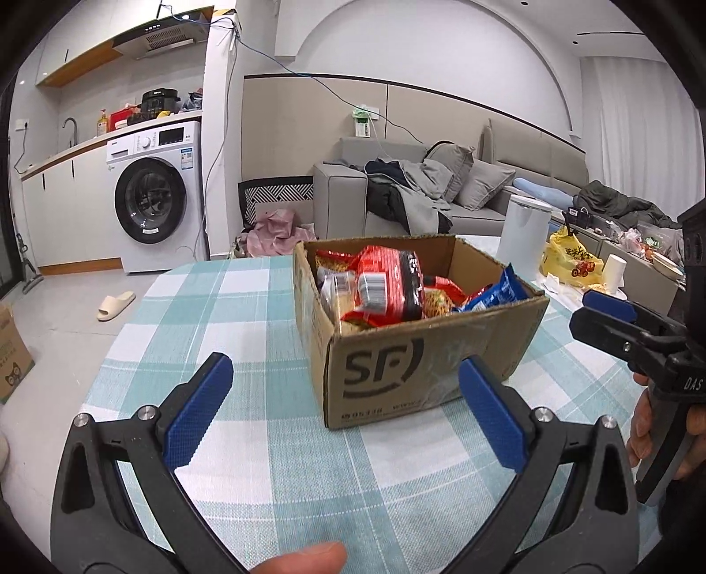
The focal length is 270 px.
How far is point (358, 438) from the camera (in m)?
0.23
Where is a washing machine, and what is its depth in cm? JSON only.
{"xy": [155, 164], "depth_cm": 130.3}
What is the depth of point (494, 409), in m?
0.07
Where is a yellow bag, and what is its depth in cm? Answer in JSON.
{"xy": [567, 260], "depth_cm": 78.5}
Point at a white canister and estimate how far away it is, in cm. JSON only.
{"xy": [525, 228], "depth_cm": 73.9}
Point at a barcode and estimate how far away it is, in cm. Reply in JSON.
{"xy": [371, 284], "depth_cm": 21.1}
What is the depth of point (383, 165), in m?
1.88
